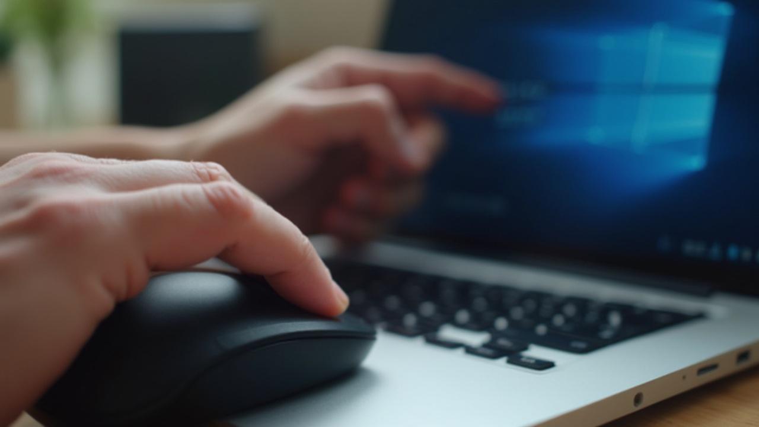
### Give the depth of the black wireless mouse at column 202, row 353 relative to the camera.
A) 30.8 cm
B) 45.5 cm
A)

